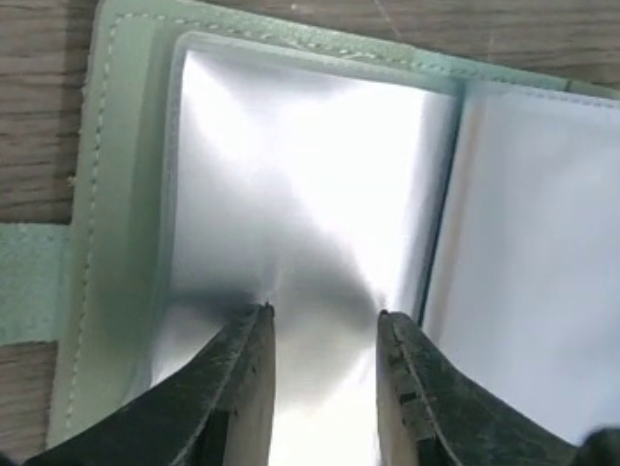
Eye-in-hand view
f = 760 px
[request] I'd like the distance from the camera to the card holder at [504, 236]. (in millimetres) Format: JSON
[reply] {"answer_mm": 156}
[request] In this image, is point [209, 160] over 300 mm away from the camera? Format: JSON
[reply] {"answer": false}
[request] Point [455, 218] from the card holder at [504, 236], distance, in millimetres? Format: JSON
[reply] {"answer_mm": 11}
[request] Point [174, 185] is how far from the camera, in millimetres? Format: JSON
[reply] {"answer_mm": 138}
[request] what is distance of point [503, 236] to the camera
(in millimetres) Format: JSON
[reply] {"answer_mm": 156}
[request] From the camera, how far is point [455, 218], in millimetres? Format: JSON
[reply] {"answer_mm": 155}
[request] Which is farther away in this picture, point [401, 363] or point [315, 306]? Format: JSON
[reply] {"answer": "point [315, 306]"}
